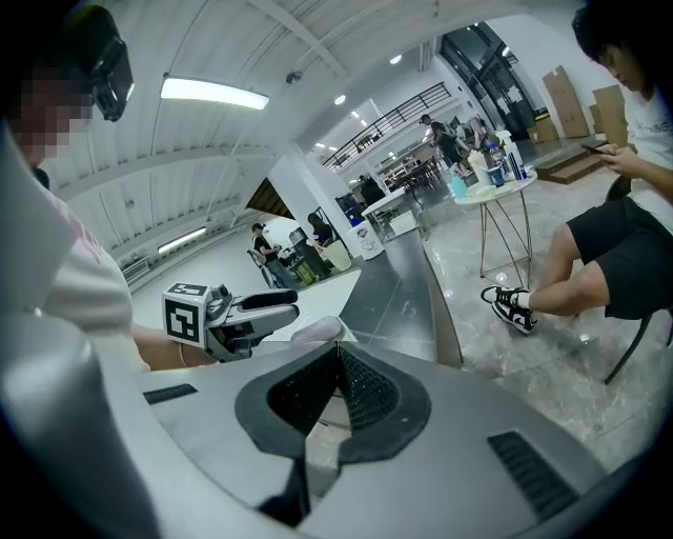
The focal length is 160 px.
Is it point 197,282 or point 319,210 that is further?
point 197,282

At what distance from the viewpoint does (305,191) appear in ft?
10.006

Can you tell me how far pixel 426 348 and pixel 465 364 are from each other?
33.49 inches

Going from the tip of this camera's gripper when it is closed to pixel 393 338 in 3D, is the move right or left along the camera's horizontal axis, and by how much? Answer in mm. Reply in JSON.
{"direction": "right", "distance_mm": 81}

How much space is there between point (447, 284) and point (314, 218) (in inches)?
85.69

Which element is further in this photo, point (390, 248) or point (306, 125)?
point (306, 125)

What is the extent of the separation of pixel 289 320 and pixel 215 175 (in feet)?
11.205

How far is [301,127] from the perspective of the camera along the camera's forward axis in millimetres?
2333

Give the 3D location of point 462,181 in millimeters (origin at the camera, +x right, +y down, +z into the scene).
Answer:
(703, -458, 720)

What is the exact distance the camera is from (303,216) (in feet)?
10.956

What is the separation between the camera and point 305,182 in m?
2.673

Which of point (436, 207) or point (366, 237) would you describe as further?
point (436, 207)

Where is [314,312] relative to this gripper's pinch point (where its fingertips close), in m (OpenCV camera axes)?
(-0.061, 0.087, 0.320)

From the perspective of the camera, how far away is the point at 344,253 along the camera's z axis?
575 millimetres

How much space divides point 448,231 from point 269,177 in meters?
3.616

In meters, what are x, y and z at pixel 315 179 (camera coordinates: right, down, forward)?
(-0.415, -1.454, 2.623)

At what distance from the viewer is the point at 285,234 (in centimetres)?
494.9

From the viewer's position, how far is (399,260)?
1.275 ft

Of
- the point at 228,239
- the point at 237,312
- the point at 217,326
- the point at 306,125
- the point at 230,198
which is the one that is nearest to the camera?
the point at 217,326

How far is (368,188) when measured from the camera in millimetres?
3960

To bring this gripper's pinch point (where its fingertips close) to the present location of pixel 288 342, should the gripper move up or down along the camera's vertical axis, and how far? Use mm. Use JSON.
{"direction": "down", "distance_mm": 145}

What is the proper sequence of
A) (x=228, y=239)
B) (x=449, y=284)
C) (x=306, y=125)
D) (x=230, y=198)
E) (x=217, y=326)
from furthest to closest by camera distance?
(x=228, y=239) > (x=230, y=198) > (x=306, y=125) > (x=449, y=284) > (x=217, y=326)

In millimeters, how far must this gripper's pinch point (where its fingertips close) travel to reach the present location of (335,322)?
176

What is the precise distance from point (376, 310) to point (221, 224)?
17.422 ft

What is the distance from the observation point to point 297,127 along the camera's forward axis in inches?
91.99

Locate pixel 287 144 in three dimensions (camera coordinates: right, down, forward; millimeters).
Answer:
(-950, -2139, 2456)

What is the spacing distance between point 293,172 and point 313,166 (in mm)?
477
